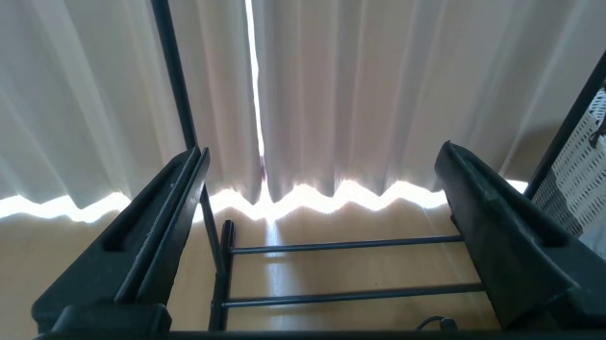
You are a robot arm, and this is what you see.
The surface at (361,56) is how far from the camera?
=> 29.3 in.
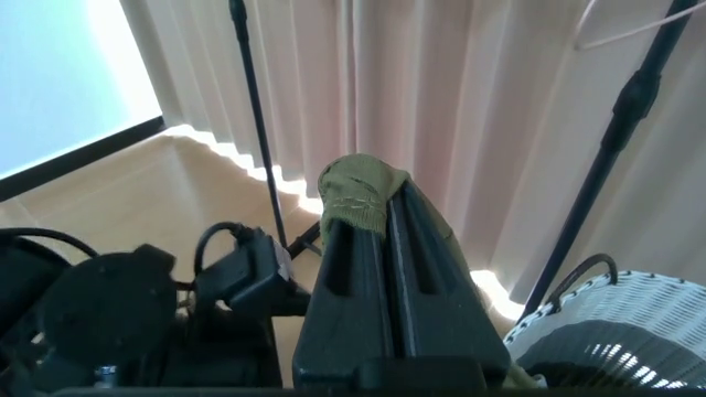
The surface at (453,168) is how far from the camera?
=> 35.4 in.
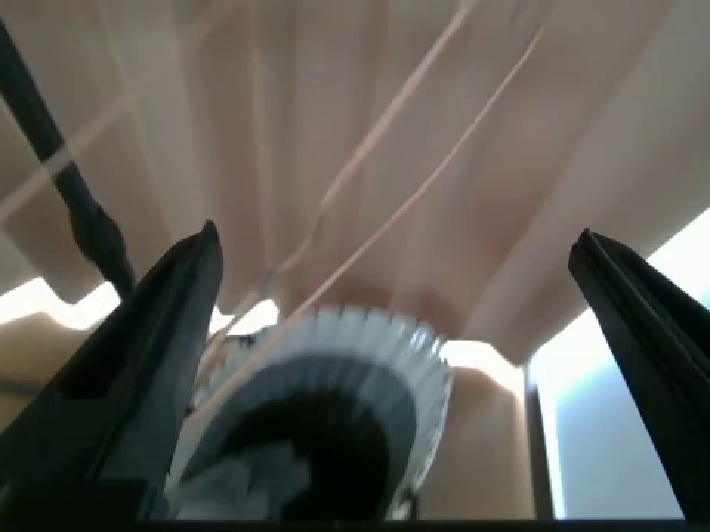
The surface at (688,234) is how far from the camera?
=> 27.0 in.
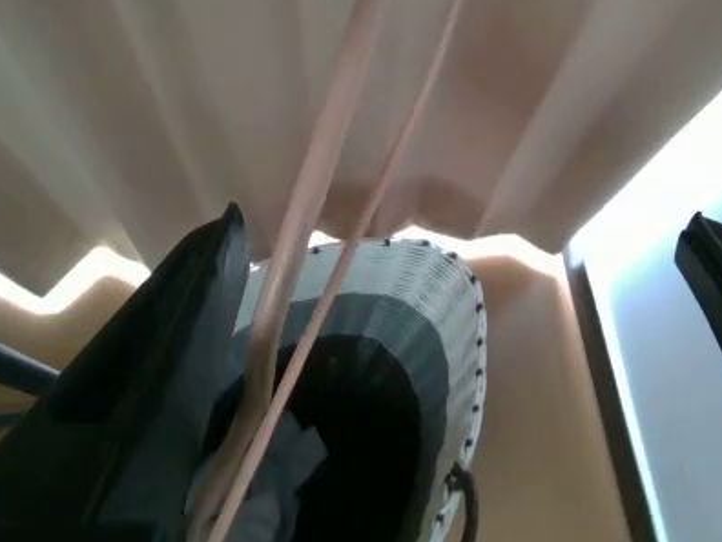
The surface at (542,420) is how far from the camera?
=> 40.4 in.
